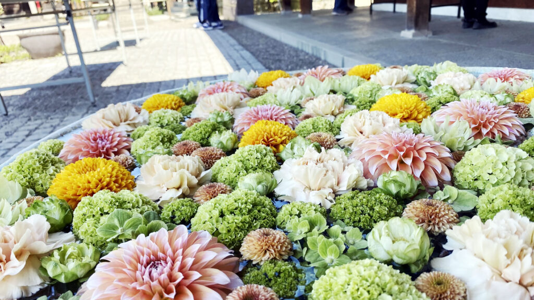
[request] Could you tell me how long the cream carnation at (319, 177) is in the real world?
[a] 8 centimetres
[b] 5 centimetres
[reply] [a] 8 centimetres
[request] Which is physically bigger? the yellow chrysanthemum at (89, 179) or the brown chrysanthemum bloom at (431, 215)
[a] the yellow chrysanthemum
[b] the brown chrysanthemum bloom
[reply] [a] the yellow chrysanthemum
[request] Is it the pink dahlia at (166, 269) or the cream carnation at (319, 177) that's farther from the camera?
[a] the cream carnation
[b] the pink dahlia
[reply] [a] the cream carnation
[request] Quick question, how long is the pink dahlia at (166, 269)?
[a] 50 centimetres
[b] 23 centimetres
[c] 11 centimetres
[reply] [c] 11 centimetres
[request] For the log: distance between the cream carnation at (319, 177) and the yellow chrysanthemum at (89, 179)?
[a] 10 centimetres
[b] 22 centimetres
[reply] [b] 22 centimetres
